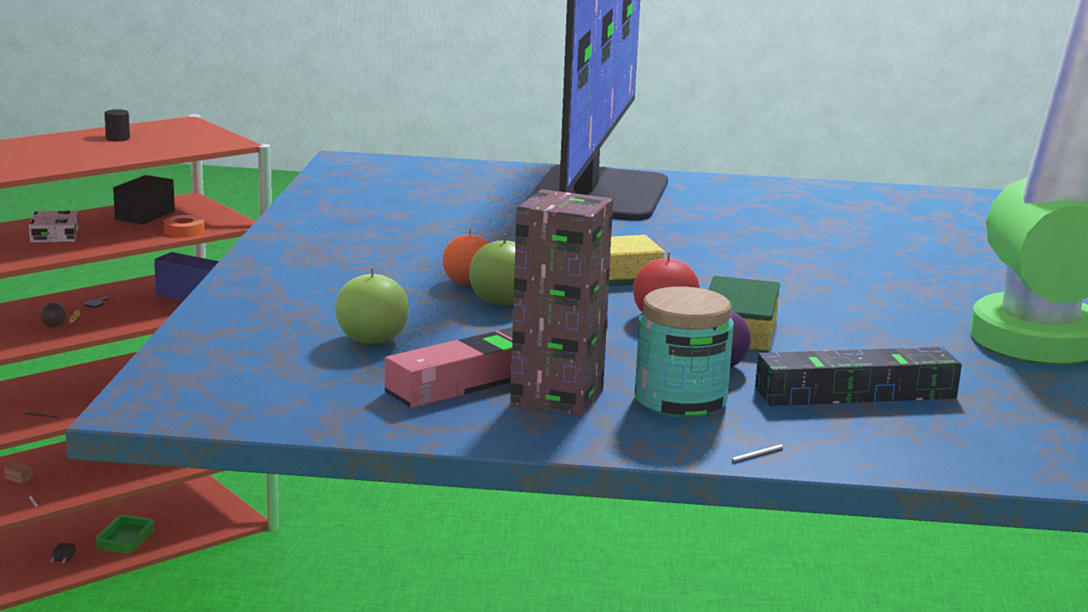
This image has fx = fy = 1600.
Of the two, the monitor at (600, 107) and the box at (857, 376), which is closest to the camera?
The box sits closer.
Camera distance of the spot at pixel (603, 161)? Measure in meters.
I'd estimate 5.06 m.
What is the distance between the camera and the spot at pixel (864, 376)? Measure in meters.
Maybe 1.53 m.
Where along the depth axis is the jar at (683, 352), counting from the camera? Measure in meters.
Its depth is about 1.46 m.
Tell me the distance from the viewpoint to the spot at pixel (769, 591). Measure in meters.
It's 2.74 m away.
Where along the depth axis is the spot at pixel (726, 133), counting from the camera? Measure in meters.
Close to 4.99 m.
